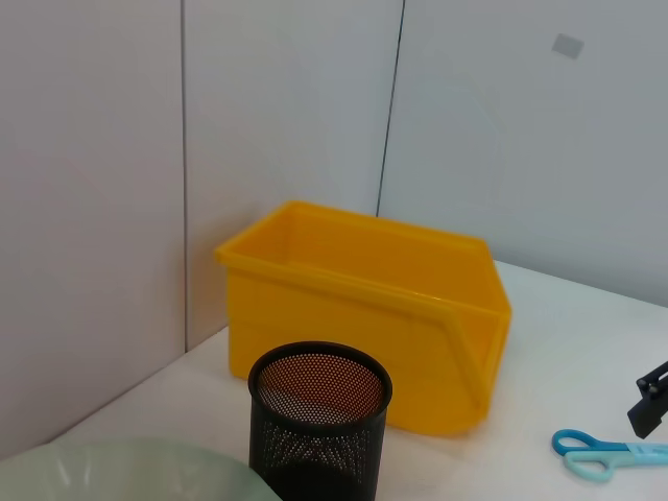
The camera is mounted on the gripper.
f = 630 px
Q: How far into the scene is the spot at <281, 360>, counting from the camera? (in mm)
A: Somewhere near 394 mm.
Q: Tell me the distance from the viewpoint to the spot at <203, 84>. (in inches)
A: 19 in from the camera.
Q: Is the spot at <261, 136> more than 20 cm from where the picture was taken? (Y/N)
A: Y.
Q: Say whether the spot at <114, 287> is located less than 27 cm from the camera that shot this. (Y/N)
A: N.
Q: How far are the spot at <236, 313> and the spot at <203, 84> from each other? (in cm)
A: My estimate is 18 cm.
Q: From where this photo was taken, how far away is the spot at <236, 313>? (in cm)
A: Around 49 cm.
